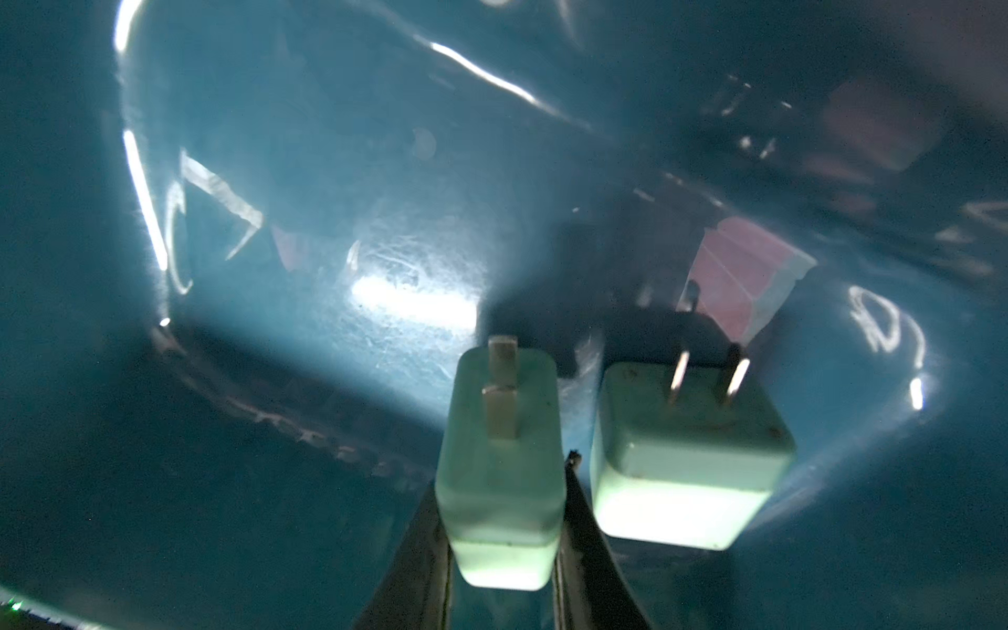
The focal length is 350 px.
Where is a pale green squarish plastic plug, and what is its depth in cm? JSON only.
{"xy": [499, 484], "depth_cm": 7.3}
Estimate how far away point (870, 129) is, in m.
0.073
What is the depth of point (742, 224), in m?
0.084
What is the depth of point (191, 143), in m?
0.092
